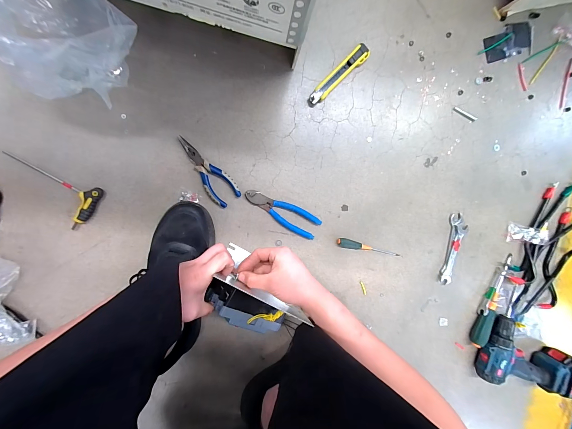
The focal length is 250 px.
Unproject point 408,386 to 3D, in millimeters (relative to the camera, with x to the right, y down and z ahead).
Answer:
(159, 223, 324)

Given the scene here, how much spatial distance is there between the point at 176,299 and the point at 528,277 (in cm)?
74.7

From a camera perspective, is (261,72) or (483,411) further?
(483,411)

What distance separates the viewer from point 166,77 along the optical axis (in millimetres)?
473

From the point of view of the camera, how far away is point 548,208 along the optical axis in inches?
23.13

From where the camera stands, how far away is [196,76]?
1.575ft

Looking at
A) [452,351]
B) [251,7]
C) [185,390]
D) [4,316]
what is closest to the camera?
[251,7]

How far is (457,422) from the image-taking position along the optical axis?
0.315 m

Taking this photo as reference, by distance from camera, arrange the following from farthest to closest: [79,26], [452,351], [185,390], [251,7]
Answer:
[452,351]
[185,390]
[79,26]
[251,7]

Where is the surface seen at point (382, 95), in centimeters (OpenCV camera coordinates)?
(20.5, -25.4, 53.3)

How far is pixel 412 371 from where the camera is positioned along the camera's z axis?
347 millimetres

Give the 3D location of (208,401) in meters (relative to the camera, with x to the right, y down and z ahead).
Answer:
(-0.170, 0.410, 0.549)

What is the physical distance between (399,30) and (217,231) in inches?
22.18

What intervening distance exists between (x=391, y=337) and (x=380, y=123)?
0.483 metres

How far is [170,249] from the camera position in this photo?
442 millimetres

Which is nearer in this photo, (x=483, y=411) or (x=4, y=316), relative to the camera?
(x=4, y=316)

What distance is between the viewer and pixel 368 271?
1.822 ft

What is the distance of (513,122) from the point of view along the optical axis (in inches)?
22.38

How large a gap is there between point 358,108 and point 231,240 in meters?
0.385

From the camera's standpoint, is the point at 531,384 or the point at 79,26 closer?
the point at 79,26

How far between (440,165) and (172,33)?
60.7 cm

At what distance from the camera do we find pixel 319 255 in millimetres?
542

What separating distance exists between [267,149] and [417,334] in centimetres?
54.4
